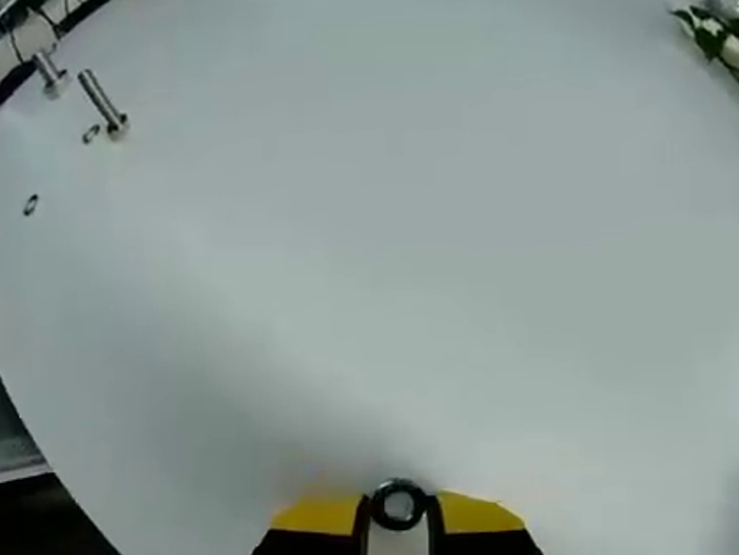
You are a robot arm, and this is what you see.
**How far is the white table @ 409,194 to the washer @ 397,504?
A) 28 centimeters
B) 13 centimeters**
B) 13 centimeters

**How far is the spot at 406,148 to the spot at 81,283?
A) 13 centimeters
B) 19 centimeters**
B) 19 centimeters

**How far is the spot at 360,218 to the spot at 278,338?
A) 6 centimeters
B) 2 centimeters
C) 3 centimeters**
A) 6 centimeters

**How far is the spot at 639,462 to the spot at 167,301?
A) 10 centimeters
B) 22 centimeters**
B) 22 centimeters

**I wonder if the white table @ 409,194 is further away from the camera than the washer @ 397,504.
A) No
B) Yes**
B) Yes

